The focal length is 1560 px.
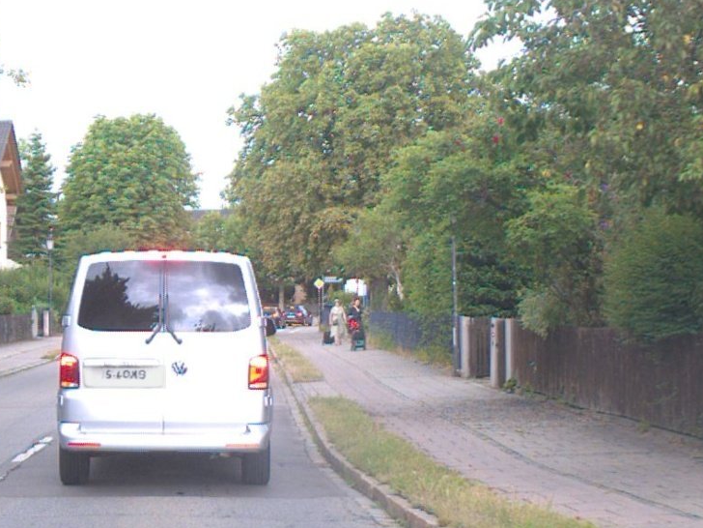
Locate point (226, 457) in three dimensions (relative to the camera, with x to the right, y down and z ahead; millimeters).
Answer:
(-1034, 1527, 12825)

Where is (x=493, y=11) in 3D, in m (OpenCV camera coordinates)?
(1.28, -2.19, 14.49)

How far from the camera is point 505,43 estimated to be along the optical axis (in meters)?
14.4

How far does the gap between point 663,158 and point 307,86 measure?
50414 millimetres

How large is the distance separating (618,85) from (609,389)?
273 inches

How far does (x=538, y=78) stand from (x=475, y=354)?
17466 mm

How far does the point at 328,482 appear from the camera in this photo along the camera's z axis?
531 inches

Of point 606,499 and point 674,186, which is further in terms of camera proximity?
point 674,186

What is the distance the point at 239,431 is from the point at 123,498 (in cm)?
108

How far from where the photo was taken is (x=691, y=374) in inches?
625

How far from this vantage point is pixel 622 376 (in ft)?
61.5

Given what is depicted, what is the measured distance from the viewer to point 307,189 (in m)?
62.0

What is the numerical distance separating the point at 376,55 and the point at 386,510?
2021 inches

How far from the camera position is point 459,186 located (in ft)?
65.3

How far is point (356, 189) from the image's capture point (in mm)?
64960

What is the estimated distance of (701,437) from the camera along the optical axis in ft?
50.6

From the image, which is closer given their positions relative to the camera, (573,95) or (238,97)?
(573,95)

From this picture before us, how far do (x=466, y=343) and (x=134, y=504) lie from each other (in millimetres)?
19128

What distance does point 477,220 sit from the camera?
22447mm

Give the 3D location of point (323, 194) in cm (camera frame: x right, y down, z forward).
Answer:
(-120, -277, 6601)

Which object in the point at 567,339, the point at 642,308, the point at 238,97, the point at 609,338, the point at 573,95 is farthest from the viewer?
the point at 238,97

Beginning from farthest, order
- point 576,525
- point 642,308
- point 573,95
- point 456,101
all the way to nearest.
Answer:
point 456,101 → point 642,308 → point 573,95 → point 576,525

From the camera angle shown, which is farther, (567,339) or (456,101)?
(456,101)
